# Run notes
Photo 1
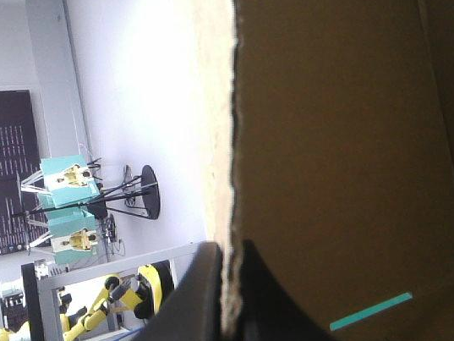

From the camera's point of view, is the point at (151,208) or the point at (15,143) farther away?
point at (15,143)
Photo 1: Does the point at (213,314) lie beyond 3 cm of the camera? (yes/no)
yes
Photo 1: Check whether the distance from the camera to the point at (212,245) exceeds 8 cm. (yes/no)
yes
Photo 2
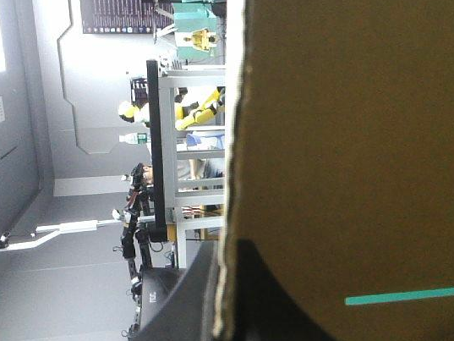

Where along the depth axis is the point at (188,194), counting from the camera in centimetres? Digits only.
219
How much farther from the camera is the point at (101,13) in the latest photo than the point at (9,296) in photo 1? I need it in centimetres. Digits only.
232
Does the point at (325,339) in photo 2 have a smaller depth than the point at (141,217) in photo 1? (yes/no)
yes
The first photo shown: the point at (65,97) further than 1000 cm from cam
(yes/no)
no
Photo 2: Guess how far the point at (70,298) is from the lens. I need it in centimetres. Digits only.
391
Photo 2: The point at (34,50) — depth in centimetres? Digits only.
492
